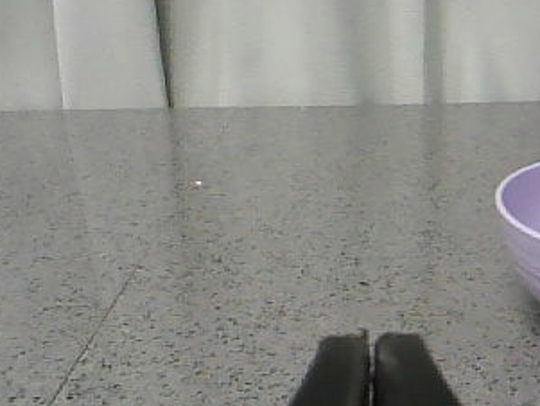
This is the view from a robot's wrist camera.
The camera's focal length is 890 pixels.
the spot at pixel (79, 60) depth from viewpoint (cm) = 80.7
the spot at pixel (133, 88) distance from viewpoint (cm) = 80.8
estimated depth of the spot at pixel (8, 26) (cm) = 81.1
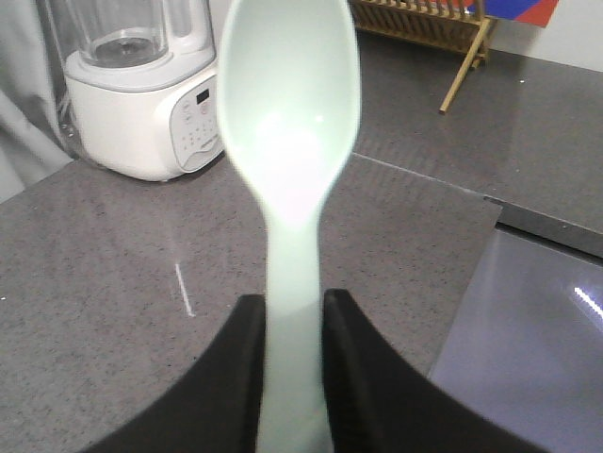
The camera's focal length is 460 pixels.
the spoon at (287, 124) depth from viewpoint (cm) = 14.0
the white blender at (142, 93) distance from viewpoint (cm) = 61.6
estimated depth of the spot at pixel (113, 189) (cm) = 72.3
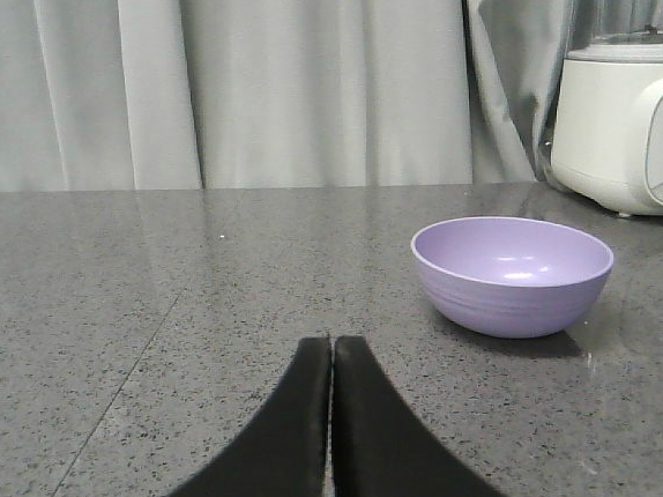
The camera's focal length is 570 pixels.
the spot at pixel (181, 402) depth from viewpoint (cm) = 33.4
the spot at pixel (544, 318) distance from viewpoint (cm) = 35.5
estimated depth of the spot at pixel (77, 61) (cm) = 75.0
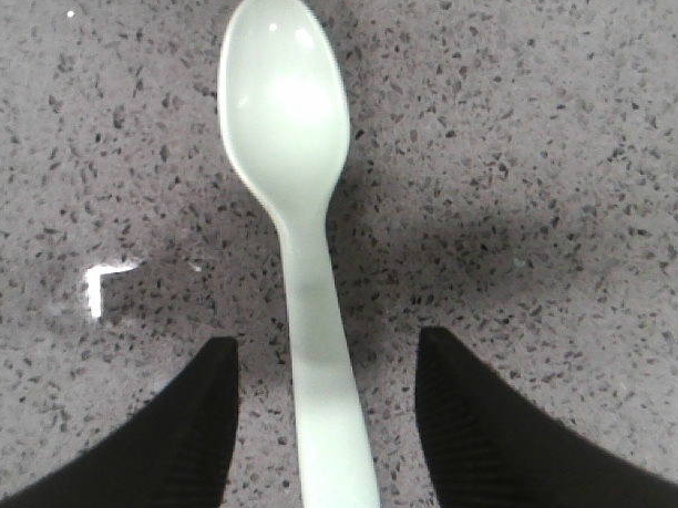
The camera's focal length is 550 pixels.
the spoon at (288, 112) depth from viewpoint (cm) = 13.6
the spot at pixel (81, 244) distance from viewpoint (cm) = 14.6
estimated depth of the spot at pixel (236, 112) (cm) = 13.7
